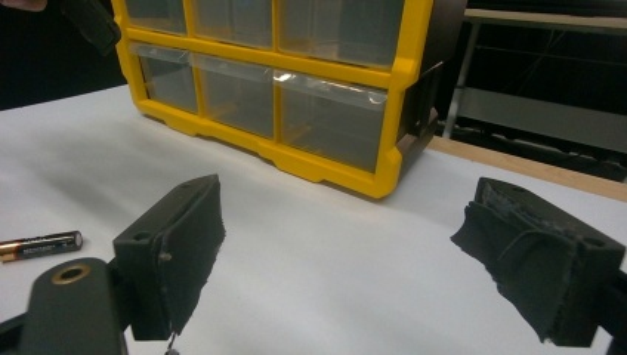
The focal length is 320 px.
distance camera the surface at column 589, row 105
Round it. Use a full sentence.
The camera's distance to the surface at column 589, row 105 comes out to 54 inches.
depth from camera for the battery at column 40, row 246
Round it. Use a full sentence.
The picture puts the battery at column 40, row 246 at a depth of 9 inches.
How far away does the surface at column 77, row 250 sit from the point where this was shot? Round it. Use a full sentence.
The surface at column 77, row 250 sits 9 inches from the camera.
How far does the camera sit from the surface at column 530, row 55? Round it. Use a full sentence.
Measured from the camera, the surface at column 530, row 55 is 55 inches away.
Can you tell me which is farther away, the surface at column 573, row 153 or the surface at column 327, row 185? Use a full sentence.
Of the surface at column 573, row 153 and the surface at column 327, row 185, the more remote from the camera is the surface at column 573, row 153.
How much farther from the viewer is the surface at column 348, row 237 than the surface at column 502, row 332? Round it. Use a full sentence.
The depth of the surface at column 348, row 237 minus the depth of the surface at column 502, row 332 comes out to 3 inches.
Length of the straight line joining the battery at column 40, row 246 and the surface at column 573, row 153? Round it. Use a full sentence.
Measured in 3D, the distance from the battery at column 40, row 246 to the surface at column 573, row 153 is 80 inches.
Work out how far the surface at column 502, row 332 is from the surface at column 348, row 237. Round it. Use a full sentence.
Measured in 3D, the distance from the surface at column 502, row 332 to the surface at column 348, row 237 is 5 inches.
